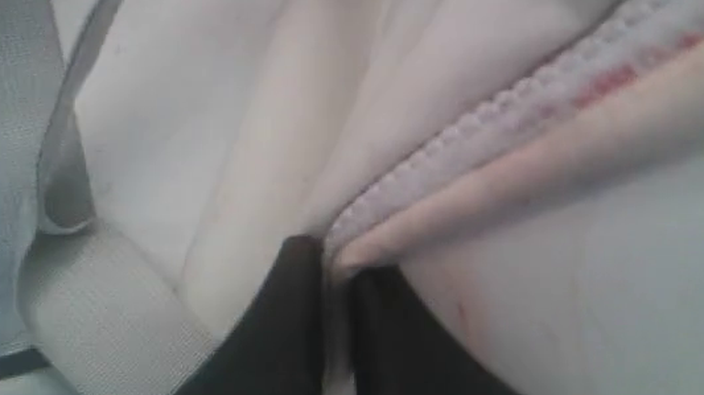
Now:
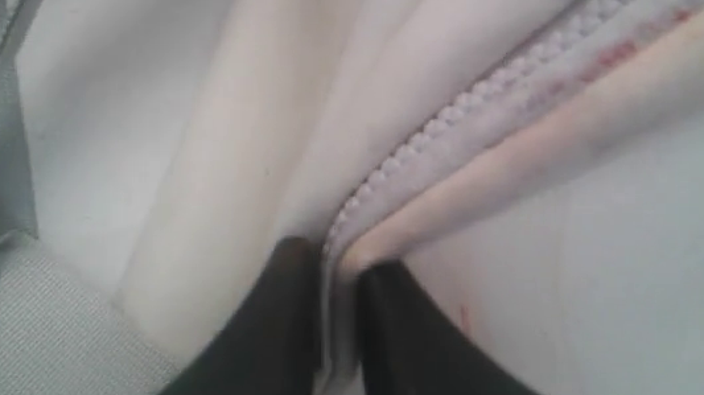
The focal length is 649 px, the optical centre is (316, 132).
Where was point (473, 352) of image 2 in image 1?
on the gripper
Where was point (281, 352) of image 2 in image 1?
on the gripper
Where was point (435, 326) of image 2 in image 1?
on the gripper
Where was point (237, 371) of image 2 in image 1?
on the gripper
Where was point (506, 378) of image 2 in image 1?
on the gripper
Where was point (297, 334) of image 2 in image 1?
on the gripper
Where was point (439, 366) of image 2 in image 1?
on the gripper
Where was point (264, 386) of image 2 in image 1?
on the gripper
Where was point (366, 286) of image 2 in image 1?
on the gripper
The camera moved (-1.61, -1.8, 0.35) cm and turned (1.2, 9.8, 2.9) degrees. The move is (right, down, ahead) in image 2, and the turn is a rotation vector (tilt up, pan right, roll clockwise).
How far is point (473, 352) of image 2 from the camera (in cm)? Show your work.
In image 1: it moves with the camera, so can't triangulate
Depth ≈ 8.1 cm
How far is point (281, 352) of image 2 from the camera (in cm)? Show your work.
In image 1: it moves with the camera, so can't triangulate
Depth ≈ 8.2 cm
